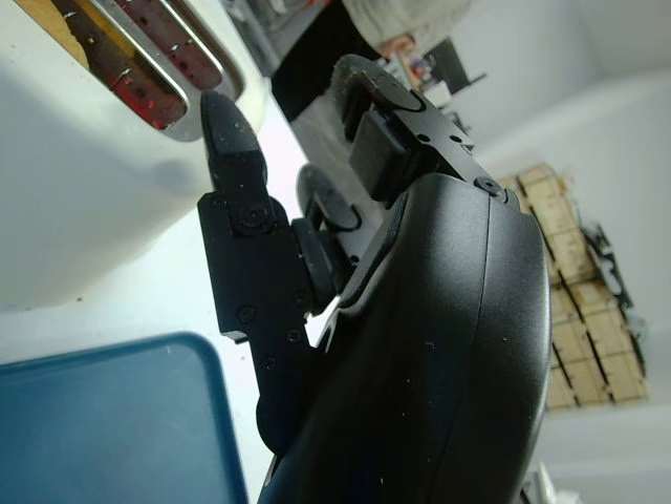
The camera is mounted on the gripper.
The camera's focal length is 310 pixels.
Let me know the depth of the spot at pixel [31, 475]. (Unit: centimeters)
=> 15.6
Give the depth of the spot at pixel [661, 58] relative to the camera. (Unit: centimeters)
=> 225.2
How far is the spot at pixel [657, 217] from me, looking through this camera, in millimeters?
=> 2333
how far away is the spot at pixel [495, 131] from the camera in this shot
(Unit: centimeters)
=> 280.8
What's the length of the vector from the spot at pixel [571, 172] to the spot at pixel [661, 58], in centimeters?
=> 104.6
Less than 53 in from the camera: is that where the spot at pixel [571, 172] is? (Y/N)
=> N
